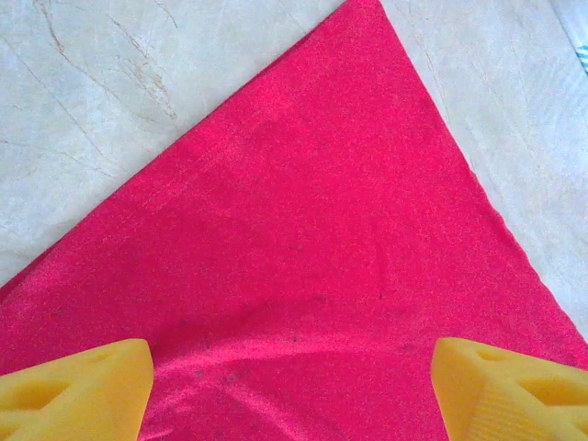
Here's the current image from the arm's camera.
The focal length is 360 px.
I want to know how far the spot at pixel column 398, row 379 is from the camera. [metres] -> 0.249
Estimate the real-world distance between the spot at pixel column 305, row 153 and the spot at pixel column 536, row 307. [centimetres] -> 27.1
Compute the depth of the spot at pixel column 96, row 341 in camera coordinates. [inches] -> 6.7
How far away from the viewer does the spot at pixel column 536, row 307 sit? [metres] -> 0.330
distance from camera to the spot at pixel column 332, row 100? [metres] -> 0.234
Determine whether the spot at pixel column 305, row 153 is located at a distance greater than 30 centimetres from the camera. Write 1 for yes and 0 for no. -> 0
